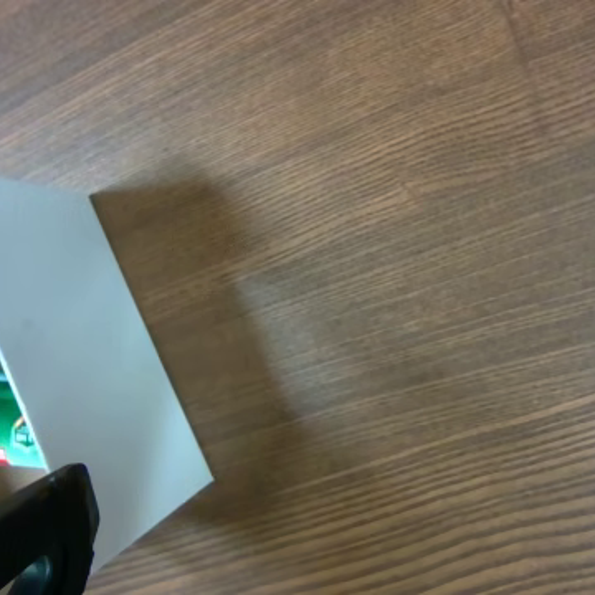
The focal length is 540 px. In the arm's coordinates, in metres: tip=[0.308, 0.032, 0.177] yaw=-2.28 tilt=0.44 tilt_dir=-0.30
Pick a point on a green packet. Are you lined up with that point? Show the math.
Green packet: pixel (12, 443)
Spot straight below the gripper: (433, 351)
Offset right in the image ≈ -0.235 m
Offset up in the image ≈ -0.057 m
Image right, in the arm's axes = (cos(yaw), sin(yaw)) = (cos(-2.28), sin(-2.28)) = (-0.651, -0.759)
Image up, in the arm's axes = (-sin(yaw), cos(yaw)) = (0.759, -0.651)
Move = offset right · image right + offset up · image up = -0.235 · (-0.651, -0.759) + (-0.057) · (0.759, -0.651) = (0.110, 0.215) m
Target = tip + move = (0.308, 0.032) + (0.110, 0.215) = (0.418, 0.247) m
Distance to move = √(0.110² + 0.215²) = 0.242 m
Lined up (within 0.02 m)? 0.242 ≥ 0.02, so no
